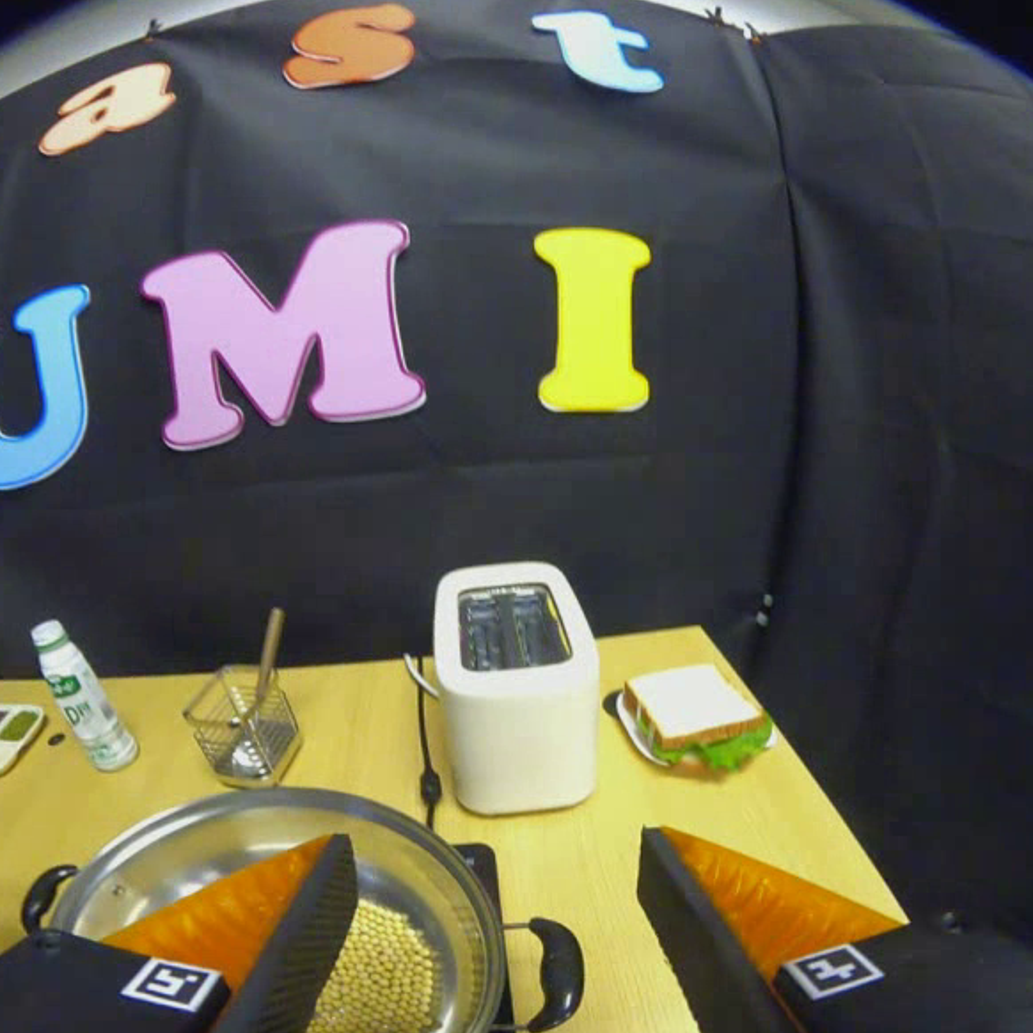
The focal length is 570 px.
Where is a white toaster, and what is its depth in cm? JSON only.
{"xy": [513, 645], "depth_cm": 46.9}
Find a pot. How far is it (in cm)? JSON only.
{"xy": [213, 835], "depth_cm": 33.5}
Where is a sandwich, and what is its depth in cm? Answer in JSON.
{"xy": [703, 725], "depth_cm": 48.4}
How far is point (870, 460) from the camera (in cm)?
69.1
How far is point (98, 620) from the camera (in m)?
0.80
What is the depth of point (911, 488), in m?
0.64
